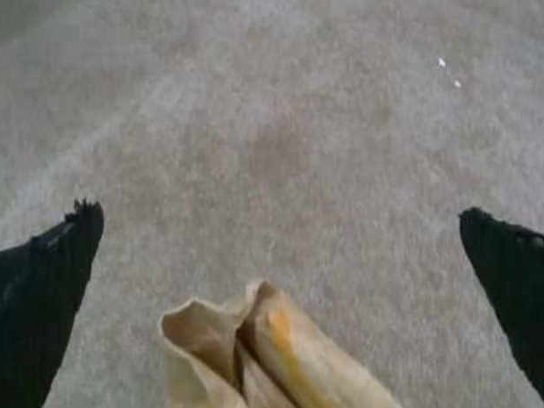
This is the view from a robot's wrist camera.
range to point column 304, row 1	57 centimeters.
distance from camera to point column 106, row 32	50 centimeters.
point column 231, row 332 camera distance	23 centimeters.
depth at point column 215, row 375	22 centimeters.
point column 234, row 222 depth from viewpoint	35 centimeters.
